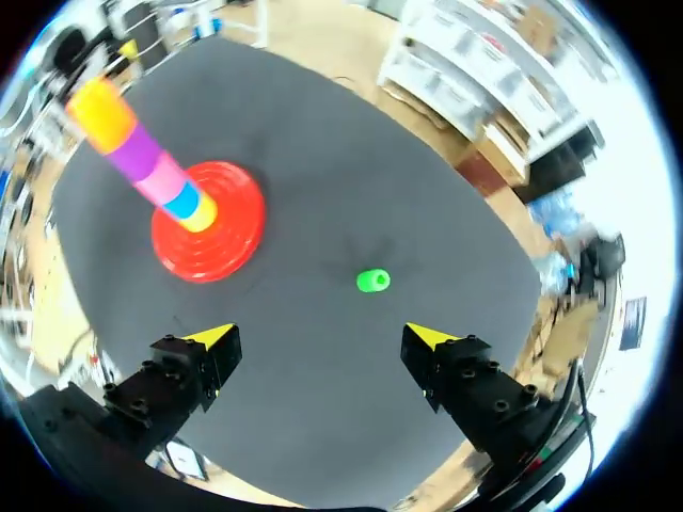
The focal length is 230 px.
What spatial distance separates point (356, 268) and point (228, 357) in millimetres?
228

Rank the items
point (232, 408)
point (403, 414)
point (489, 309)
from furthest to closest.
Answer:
point (489, 309)
point (403, 414)
point (232, 408)

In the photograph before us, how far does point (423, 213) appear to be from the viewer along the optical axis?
32.9 cm

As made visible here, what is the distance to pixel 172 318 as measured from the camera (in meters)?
0.256

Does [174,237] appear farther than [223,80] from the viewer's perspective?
No

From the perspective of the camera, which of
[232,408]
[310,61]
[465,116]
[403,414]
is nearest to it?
[232,408]

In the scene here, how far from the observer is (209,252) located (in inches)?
10.08

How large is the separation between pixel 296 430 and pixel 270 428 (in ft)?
0.123

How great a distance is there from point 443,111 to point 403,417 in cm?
164.5

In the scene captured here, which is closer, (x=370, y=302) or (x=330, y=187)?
(x=370, y=302)

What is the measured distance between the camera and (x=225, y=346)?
0.090m

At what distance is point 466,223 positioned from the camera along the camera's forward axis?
1.107 feet

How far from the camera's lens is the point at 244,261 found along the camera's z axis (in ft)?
0.913

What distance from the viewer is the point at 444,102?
46.46 inches

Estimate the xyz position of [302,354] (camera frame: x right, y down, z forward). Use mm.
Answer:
(-34, 138, 271)

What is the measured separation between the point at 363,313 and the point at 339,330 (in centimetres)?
3.9

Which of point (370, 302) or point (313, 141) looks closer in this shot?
point (370, 302)

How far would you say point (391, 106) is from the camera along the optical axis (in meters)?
1.263

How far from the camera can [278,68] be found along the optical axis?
0.355 meters

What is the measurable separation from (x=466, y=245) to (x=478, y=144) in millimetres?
1001

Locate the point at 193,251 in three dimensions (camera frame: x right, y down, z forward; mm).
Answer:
(-174, 3, 254)

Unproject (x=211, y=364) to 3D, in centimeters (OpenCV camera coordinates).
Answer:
(-4.8, 4.7, 7.5)

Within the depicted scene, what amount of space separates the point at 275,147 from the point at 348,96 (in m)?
0.181
